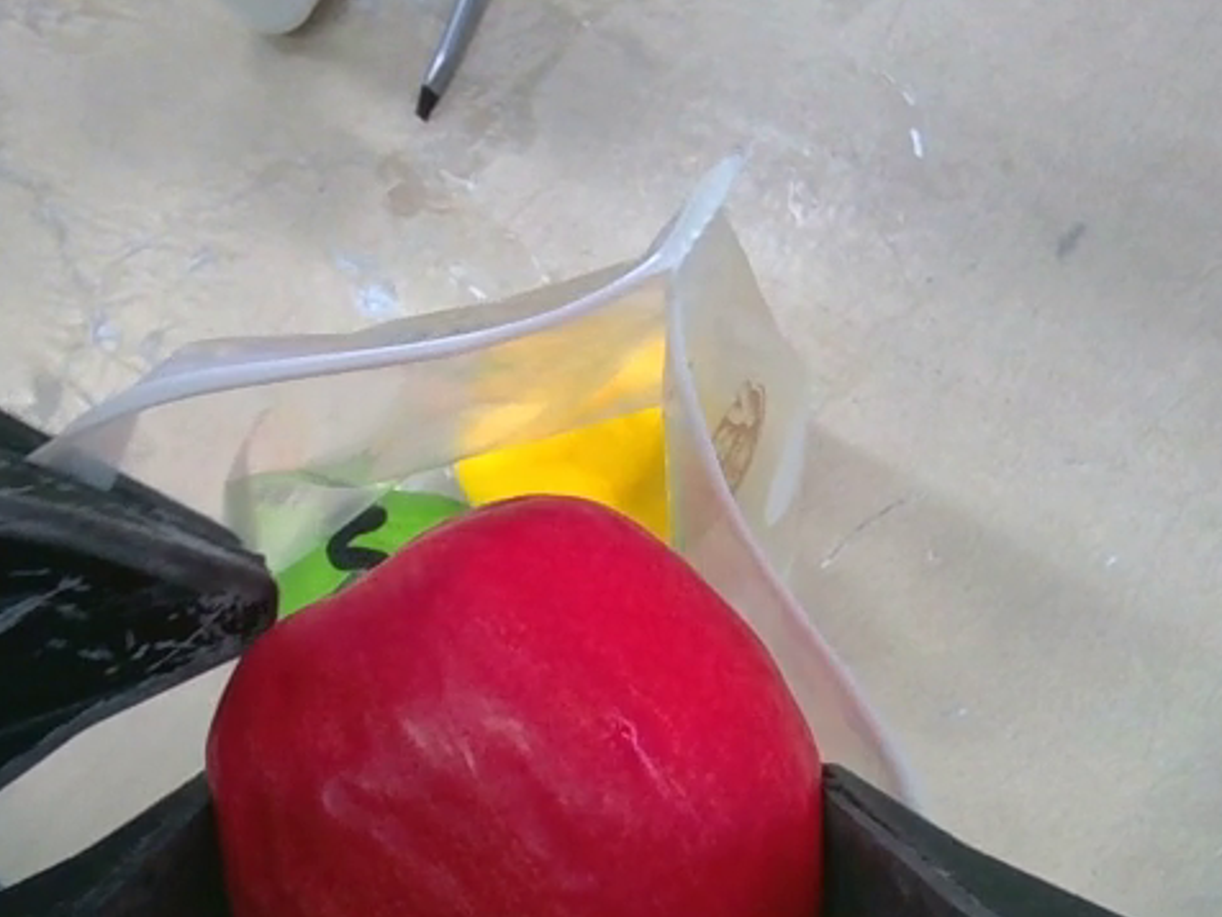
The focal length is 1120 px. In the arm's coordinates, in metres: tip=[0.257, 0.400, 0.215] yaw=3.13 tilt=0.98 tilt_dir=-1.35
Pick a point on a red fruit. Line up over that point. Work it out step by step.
Red fruit: at (517, 774)
Going straight down, the gripper lands at: (527, 795)
Error right in the picture ≈ 0.013 m
Error up in the picture ≈ 0.004 m
Picture right, in the arm's axes = (cos(yaw), sin(yaw)) = (cos(3.13), sin(3.13)) = (-1.000, 0.012)
Picture up, in the arm's axes = (-sin(yaw), cos(yaw)) = (-0.012, -1.000)
Move = error right · picture right + error up · picture up = 0.013 · (-1.000, 0.012) + 0.004 · (-0.012, -1.000) = (-0.013, -0.004) m
Goal = tip + move = (0.257, 0.400) + (-0.013, -0.004) = (0.244, 0.396) m
Distance to move = √((-0.013)² + (-0.004)²) = 0.014 m
Lined up to begin with (within 0.02 m)? 0.014 < 0.02, so yes
